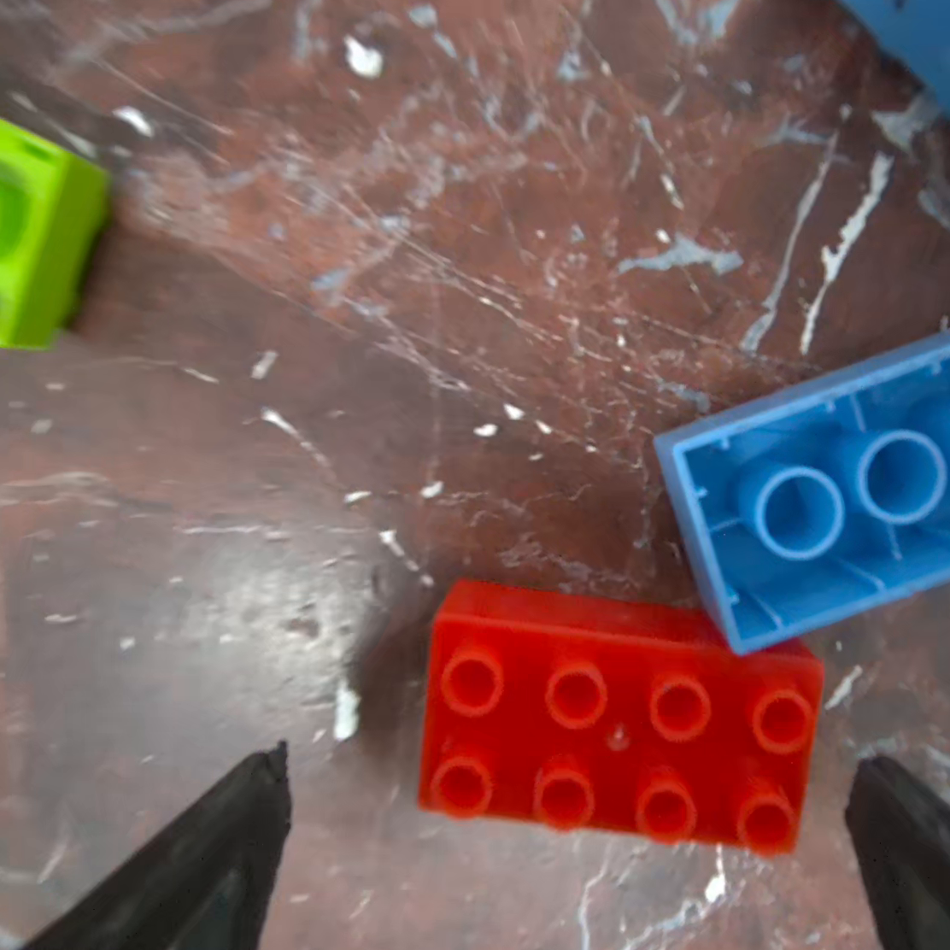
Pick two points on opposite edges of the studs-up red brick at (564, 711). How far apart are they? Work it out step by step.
Physical size ≈ 6.2 cm
Opposite edges: (427, 694), (813, 742)
Size in the image = √((813 - 427)² + (742 - 694)²) = 389 px
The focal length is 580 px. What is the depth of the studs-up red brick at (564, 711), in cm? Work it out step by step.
Depth = focal length · physical size / size in the image = 580 · 6.2 / 389 = 9.2 cm
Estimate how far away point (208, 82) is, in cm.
10.3
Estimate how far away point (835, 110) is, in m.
0.10
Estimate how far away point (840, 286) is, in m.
0.11
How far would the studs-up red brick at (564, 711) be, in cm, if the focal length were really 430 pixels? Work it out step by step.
Depth = focal length · physical size / size in the image = 430 · 6.2 / 389 = 6.9 cm
